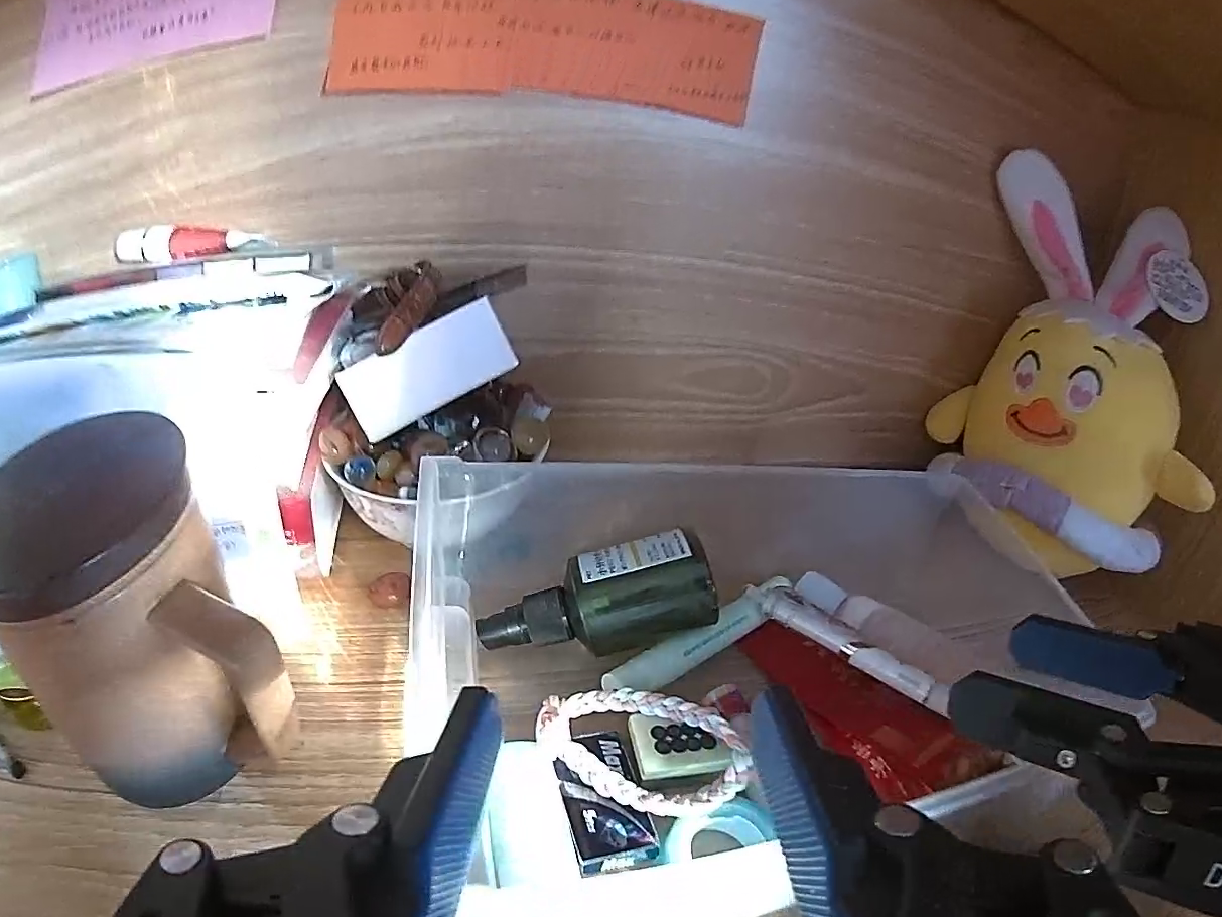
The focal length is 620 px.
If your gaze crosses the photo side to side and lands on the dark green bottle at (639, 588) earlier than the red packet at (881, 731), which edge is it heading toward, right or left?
Right.
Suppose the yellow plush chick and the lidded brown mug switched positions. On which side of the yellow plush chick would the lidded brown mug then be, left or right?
Right.
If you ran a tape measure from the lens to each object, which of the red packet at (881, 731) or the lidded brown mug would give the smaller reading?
The lidded brown mug.
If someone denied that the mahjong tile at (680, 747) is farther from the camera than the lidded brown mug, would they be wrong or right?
Wrong.
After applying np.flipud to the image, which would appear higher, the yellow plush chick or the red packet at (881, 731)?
The red packet.
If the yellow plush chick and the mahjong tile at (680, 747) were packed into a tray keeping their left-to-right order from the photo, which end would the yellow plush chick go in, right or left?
Right.
